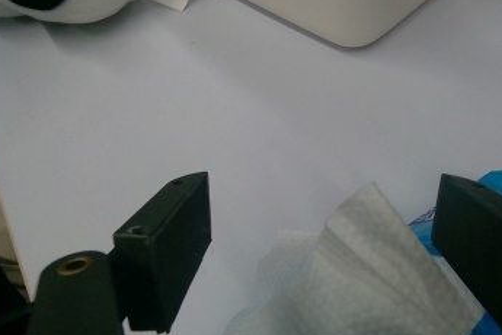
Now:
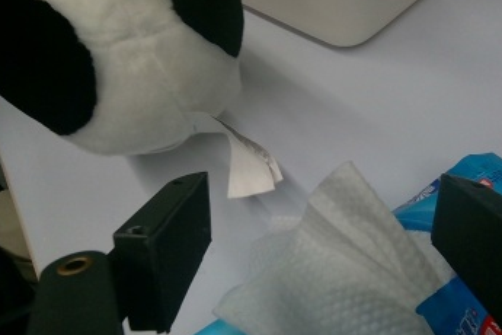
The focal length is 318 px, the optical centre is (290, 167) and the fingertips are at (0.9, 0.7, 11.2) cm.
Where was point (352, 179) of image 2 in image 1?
[377, 203]
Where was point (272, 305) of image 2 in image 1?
out of view
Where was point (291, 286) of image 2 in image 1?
[307, 316]
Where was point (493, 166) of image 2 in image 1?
out of view
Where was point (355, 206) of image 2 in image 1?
[379, 231]
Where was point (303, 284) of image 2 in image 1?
[320, 315]
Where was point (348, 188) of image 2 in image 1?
[371, 212]
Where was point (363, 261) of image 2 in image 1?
[387, 292]
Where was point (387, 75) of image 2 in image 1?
[395, 79]
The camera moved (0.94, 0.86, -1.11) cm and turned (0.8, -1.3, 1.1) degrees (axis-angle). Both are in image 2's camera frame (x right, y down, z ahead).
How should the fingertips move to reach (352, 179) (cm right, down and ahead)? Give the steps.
Match in image 1: (377, 203)
Lens distortion: small
With the camera's turn undone = (377, 203) rotated by (-0.8, 1.3, -1.1) degrees = (386, 206)
Disparity in x = 386 − 352 = 34 px
Pixels from centre = 386 − 290 = 96 px
Depth = (focal length × move right − pixels from centre × move ahead) ÷ disparity = (318 × 0.94 − 96 × (-1.11)) ÷ 34 = (298.92 − (-106.56)) ÷ 34 = 405.48 ÷ 34 = 11.9 cm
Right of the camera = (x − centre x) × depth ÷ focal length = (352 − 290) × 11.9 ÷ 318 = 2.3 cm
Down from the camera = (y − centre y) × depth ÷ focal length = (179 − 167) × 11.9 ÷ 318 = 0.4 cm
Offset = (right, down, depth) − fingertips = (2.3, 0.4, 11.9) − (0.9, 0.7, 11.2) = (1.4, -0.3, 0.7) cm
Would closing now pinch that exact spot? maybe
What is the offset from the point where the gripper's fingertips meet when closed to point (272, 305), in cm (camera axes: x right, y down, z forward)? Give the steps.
Match in image 1: out of view, so can't triangulate
Depth by eye ≈ 12.3 cm
Right of the camera = (x − centre x) × depth ÷ focal length = (272 − 290) × 12.3 ÷ 318 = -0.7 cm
Down from the camera = (y − centre y) × depth ÷ focal length = (305 − 167) × 12.3 ÷ 318 = 5.3 cm
Offset = (right, down, depth) − fingertips = (-0.7, 5.3, 12.3) − (0.9, 0.7, 11.2) = (-1.6, 4.6, 1.1) cm
Would closing now pinch that exact spot? no
